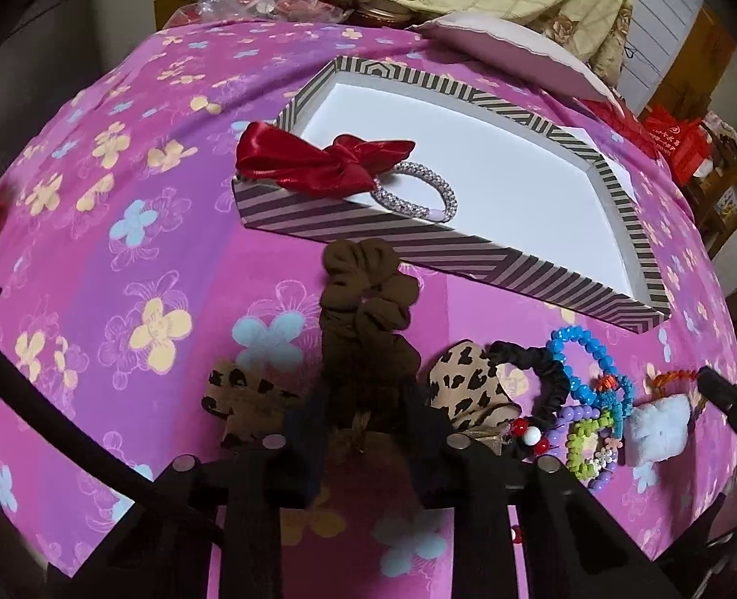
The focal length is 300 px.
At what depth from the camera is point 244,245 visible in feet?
0.52

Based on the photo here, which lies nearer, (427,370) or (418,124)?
(427,370)

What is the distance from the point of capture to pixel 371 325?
0.420 feet

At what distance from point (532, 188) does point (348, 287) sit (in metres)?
0.21

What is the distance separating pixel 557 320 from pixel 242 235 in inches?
8.11

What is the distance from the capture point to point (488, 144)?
25.2 cm

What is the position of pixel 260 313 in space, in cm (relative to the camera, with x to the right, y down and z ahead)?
(-5.4, 0.7, 14.3)

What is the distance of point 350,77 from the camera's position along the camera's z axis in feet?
0.84

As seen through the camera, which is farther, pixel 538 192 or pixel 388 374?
pixel 538 192

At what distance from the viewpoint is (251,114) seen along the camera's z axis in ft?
0.72

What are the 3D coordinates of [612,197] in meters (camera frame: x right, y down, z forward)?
(0.272, -0.116, 0.240)

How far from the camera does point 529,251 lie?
0.19m

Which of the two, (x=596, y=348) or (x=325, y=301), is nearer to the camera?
(x=325, y=301)

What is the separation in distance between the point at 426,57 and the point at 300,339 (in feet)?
1.65

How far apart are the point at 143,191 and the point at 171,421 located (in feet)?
0.53

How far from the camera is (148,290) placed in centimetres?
13.6

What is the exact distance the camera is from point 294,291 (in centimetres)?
15.1

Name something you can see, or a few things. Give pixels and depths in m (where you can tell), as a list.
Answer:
- red satin bow (318, 161): 0.140 m
- black ruffled tie (539, 375)
- leopard-print tie (466, 380)
- silvery beaded band (417, 191)
- dark brown scrunchie (366, 291): 0.135 m
